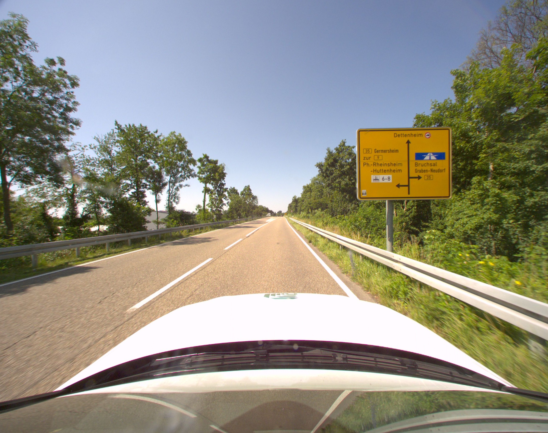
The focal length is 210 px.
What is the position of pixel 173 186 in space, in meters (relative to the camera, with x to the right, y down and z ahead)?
(-12.43, -3.42, 24.39)

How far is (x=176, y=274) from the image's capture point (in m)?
5.35

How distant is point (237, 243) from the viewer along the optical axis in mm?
11377

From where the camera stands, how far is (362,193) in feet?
24.8

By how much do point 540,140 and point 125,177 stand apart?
32.4 metres

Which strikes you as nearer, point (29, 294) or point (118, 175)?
point (29, 294)

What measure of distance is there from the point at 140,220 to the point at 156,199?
14211mm

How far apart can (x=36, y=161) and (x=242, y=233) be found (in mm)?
13029

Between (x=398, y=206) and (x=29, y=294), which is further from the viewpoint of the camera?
(x=398, y=206)

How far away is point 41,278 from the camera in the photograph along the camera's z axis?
530 centimetres

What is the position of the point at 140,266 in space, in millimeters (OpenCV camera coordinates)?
(-4326, 1580, 6435)

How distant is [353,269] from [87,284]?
6.15m

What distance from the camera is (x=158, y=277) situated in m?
5.15

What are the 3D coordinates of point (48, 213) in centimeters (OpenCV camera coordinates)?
(-1810, -13, 1620)

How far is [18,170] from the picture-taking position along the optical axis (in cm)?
1201

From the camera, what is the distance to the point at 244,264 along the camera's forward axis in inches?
252

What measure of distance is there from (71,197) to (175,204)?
8.94 metres

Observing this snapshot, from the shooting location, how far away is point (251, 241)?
1177cm

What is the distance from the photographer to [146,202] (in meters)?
24.4

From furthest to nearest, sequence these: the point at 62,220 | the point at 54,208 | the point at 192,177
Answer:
the point at 192,177, the point at 62,220, the point at 54,208

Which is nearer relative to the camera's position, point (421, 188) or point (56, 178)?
point (421, 188)

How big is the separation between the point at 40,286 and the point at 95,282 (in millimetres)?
1171

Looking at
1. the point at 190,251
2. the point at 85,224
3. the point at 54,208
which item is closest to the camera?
the point at 190,251
